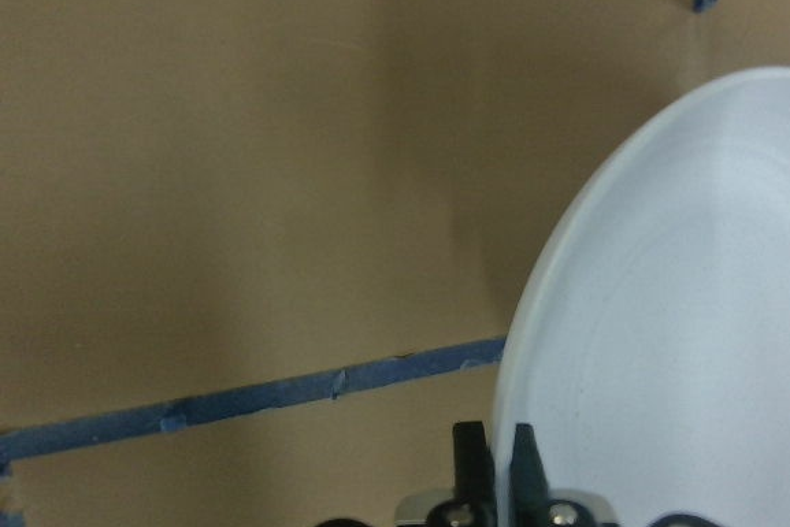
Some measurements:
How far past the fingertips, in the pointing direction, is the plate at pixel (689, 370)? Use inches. That'd be 1.4 inches.
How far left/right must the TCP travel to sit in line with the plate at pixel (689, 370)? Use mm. 63 millimeters to the right or so.
